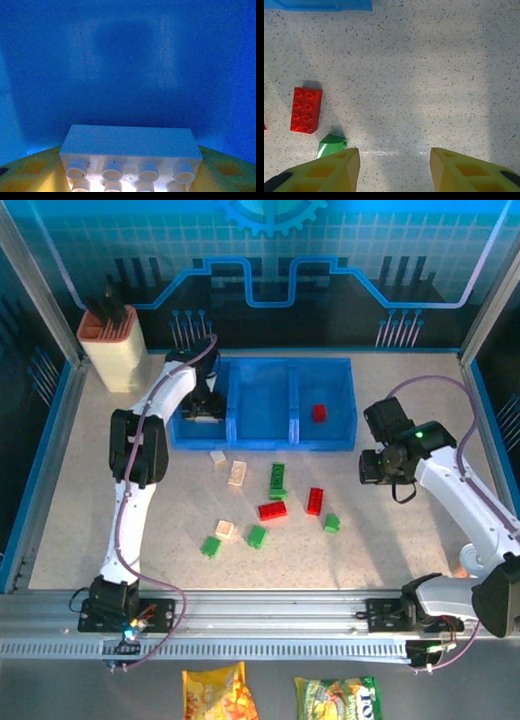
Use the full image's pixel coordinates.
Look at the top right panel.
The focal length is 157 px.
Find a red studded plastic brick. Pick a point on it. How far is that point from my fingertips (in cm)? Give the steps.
Where the fingertips would meet: at (395, 155), depth ~ 9.3 cm
Red studded plastic brick: at (306, 109), depth ~ 21.3 cm
Forward = object depth - fingertip depth = 21.3 - 9.3 = 12.0 cm
Right of the fingertips ~ -11.9 cm
Down from the fingertips ~ -1.8 cm
Straight-line distance = sqrt(forward**2 + right**2 + down**2) = sqrt(12.0**2 + (-11.9)**2 + (-1.8)**2) = 17.0 cm
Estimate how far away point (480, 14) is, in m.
0.229
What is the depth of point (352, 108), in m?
0.239
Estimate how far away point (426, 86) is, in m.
0.239
